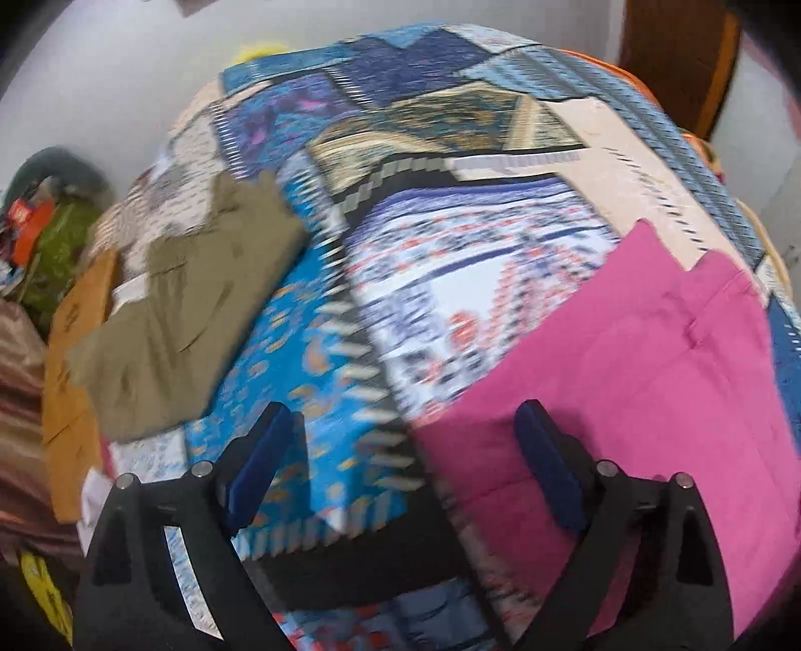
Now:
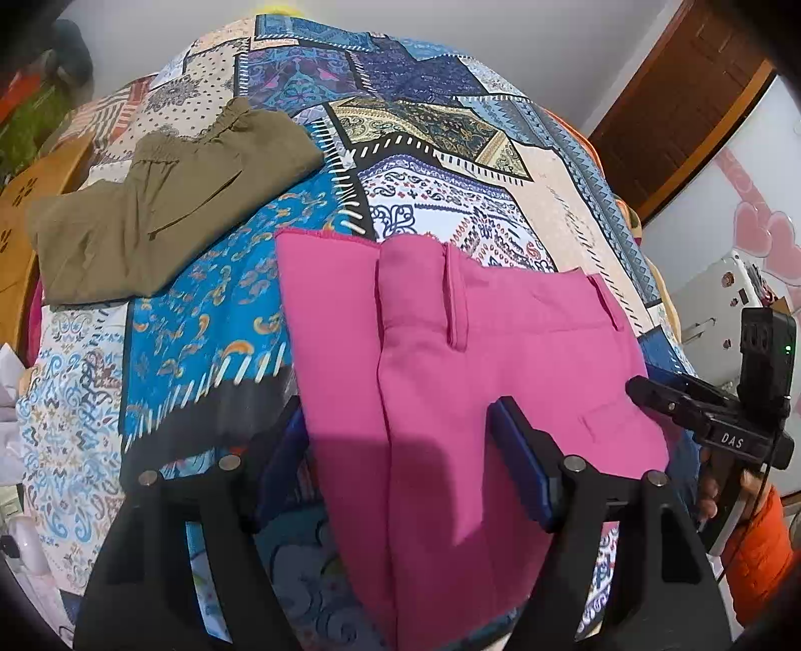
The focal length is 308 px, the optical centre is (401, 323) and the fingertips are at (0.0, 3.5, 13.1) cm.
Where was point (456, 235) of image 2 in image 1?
[498, 297]
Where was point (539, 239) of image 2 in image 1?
[620, 235]
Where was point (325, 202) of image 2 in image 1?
[316, 295]
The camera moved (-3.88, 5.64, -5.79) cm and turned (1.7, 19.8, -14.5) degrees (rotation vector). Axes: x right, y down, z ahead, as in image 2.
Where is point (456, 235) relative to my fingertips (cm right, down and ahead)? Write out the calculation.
Match in image 1: (498, 297)
Lens distortion: small
With the camera's turn undone = (498, 297) rotated by (-1.7, -19.8, 14.5) degrees = (392, 318)
Parallax in y = 318 − 235 = 83 px
Pixels from centre = 318 − 323 = -5 px
Depth = (focal length × move down − pixels from centre × move ahead) ÷ parallax = (308 × 5.64 − (-5) × (-5.79)) ÷ 83 = (1737.12 − 28.95) ÷ 83 = 1708.17 ÷ 83 = 20.6 cm
Right of the camera ≈ 3.8 cm
Down from the camera ≈ -6.1 cm
From the fingertips = (right, down, depth) − fingertips = (3.8, -6.1, 20.6) − (0.0, 3.5, 13.1) = (3.8, -9.6, 7.5) cm
Would closing now pinch that exact spot? no
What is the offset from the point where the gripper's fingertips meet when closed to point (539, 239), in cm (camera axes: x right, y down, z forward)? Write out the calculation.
Match in image 1: (620, 235)
Lens distortion: too large to triangulate
Depth ≈ 25.8 cm
Right of the camera ≈ 12.8 cm
Down from the camera ≈ -7.8 cm
From the fingertips = (right, down, depth) − fingertips = (12.8, -7.8, 25.8) − (0.0, 3.5, 13.1) = (12.8, -11.3, 12.7) cm
Would closing now pinch that exact spot? no
